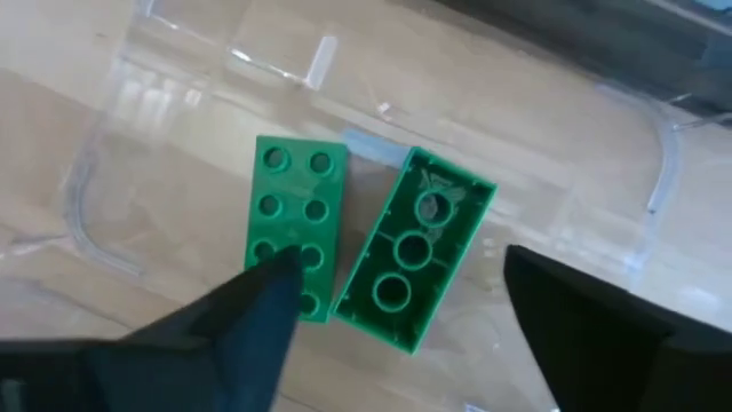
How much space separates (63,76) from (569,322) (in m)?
0.196

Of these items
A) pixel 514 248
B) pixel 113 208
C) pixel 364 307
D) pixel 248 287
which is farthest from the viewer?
pixel 113 208

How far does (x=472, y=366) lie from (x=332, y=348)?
5.6 centimetres

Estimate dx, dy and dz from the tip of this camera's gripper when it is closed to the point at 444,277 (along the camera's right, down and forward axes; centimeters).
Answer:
(1.7, 0.7, 1.6)

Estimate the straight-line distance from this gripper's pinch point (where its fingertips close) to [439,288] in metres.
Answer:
0.024

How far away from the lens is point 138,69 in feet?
0.486

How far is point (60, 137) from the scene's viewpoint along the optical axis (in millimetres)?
149

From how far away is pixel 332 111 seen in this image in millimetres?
146

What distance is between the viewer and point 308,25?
5.74 inches

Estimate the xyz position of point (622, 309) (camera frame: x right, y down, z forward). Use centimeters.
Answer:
(4.8, 2.0, 6.8)

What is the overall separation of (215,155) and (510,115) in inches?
4.63

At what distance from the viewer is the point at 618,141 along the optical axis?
141mm

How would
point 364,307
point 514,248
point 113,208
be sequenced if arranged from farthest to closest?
point 113,208 → point 364,307 → point 514,248

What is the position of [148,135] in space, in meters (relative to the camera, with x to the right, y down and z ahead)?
(-0.087, -0.027, 0.149)

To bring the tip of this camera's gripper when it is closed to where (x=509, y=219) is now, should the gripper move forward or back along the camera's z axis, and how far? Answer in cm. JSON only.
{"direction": "forward", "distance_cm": 3.5}

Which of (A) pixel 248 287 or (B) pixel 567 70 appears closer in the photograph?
(A) pixel 248 287

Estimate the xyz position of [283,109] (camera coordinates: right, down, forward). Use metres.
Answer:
(-0.032, -0.037, 0.147)

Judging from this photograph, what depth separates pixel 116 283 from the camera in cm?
15.0

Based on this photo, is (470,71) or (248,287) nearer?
(248,287)

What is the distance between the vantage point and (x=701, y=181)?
5.57 inches

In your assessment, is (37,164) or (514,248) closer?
(514,248)

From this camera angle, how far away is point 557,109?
5.58 inches

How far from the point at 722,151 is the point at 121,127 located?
9.34 inches

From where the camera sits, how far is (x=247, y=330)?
7.3cm

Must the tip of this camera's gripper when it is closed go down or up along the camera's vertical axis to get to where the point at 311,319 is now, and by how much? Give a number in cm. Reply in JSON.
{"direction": "down", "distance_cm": 2.1}

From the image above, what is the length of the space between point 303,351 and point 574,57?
156 millimetres

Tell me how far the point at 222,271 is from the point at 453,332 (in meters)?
0.095
